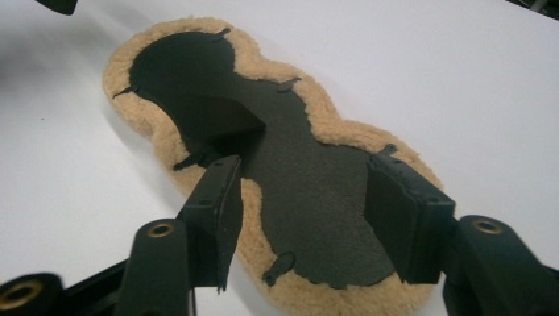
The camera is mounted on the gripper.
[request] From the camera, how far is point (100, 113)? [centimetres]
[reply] 24.4
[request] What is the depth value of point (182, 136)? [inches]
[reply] 7.6
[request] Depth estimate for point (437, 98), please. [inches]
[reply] 9.7
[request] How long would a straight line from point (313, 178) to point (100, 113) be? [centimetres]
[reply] 19.3
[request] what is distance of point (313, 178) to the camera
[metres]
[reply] 0.177
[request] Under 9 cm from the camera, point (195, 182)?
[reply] Nope
